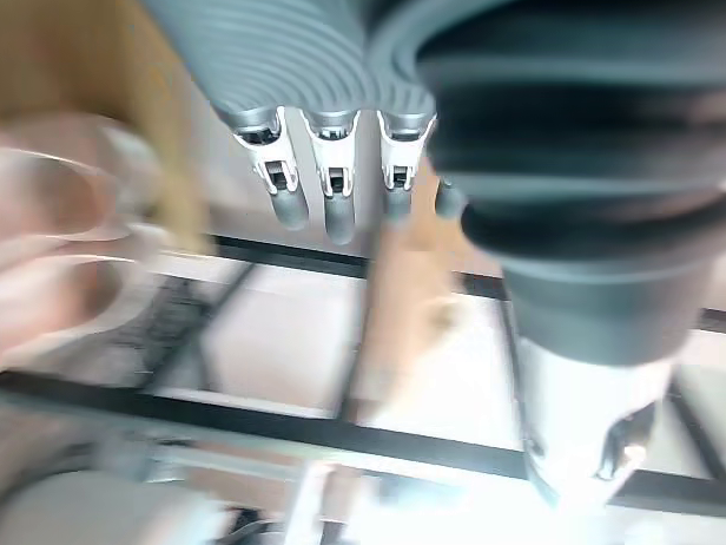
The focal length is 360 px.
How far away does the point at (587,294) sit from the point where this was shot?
about 6.2 centimetres
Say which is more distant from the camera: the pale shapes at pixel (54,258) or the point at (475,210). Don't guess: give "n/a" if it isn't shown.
the pale shapes at pixel (54,258)
